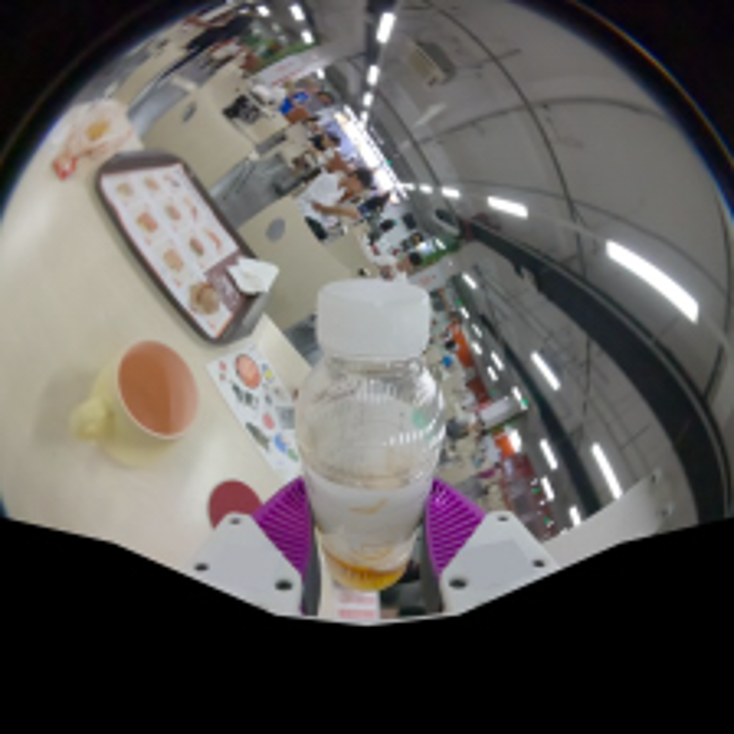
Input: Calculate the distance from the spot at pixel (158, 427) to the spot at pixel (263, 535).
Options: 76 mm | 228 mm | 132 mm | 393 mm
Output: 228 mm
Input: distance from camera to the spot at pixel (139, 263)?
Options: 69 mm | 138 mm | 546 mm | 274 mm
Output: 274 mm
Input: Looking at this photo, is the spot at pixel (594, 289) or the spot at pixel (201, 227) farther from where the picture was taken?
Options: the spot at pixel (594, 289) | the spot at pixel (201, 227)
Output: the spot at pixel (594, 289)
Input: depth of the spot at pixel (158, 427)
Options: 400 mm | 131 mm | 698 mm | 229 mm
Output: 229 mm
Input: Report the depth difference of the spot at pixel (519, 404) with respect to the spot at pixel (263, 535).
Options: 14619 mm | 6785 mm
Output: 6785 mm
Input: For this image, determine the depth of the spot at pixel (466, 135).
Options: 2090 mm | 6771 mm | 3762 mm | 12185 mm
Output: 3762 mm
